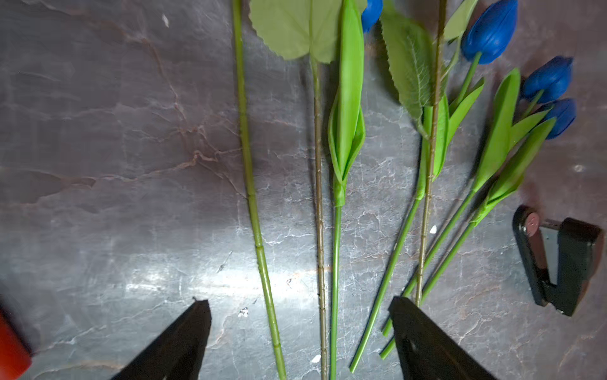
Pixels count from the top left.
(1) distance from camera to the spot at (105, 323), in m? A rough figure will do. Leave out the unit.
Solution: 0.13
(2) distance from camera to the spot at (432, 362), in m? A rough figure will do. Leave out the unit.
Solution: 0.07
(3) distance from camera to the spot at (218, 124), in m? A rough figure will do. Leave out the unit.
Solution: 0.14
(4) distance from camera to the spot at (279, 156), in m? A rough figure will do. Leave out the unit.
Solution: 0.15
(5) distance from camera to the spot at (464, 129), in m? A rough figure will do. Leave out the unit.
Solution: 0.21
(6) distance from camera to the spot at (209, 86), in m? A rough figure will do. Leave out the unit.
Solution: 0.13
